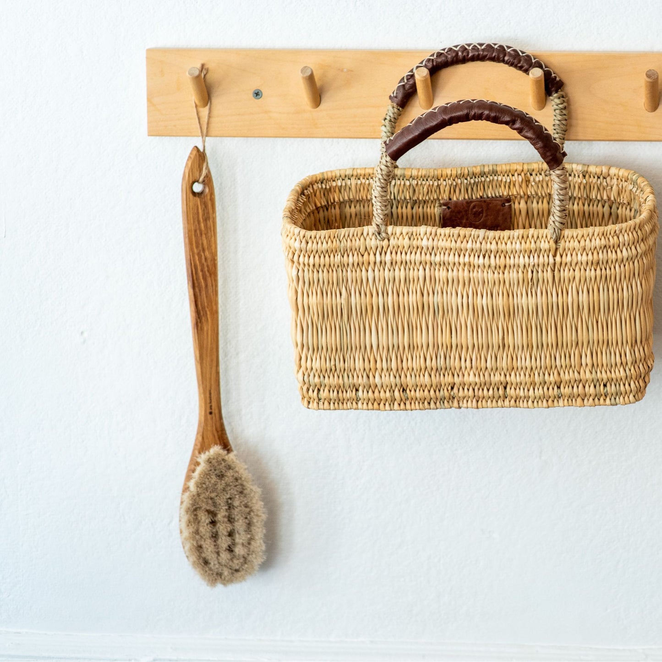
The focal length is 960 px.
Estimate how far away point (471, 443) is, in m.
0.93
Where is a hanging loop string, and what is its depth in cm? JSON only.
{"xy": [202, 129], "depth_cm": 87.2}
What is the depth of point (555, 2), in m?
0.85
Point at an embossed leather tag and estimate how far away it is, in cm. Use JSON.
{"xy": [476, 214], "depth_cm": 84.9}
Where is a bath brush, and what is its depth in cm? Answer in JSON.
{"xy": [212, 455], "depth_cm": 91.5}
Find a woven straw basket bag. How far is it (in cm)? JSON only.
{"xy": [473, 279], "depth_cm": 79.1}
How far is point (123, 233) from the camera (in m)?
0.91
